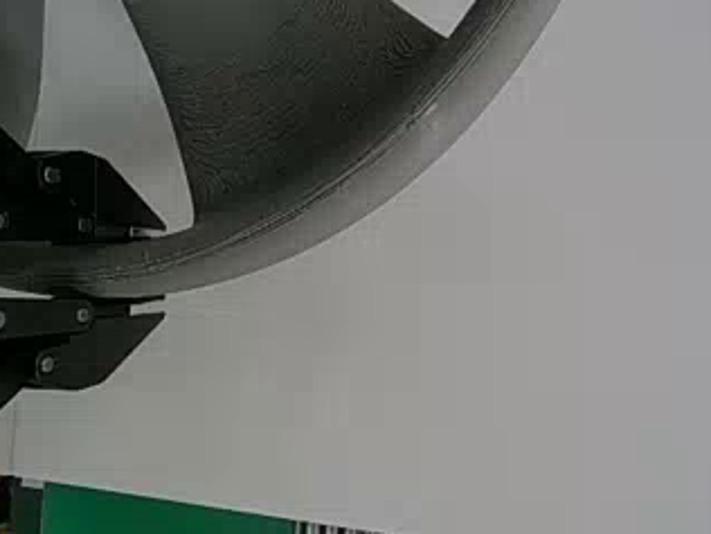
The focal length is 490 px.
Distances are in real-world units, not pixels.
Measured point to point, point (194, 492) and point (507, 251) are 28.0 centimetres apart.
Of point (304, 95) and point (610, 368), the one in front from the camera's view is point (304, 95).
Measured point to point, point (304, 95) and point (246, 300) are 23.8 centimetres apart.
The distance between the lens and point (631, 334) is 30.3 centimetres.
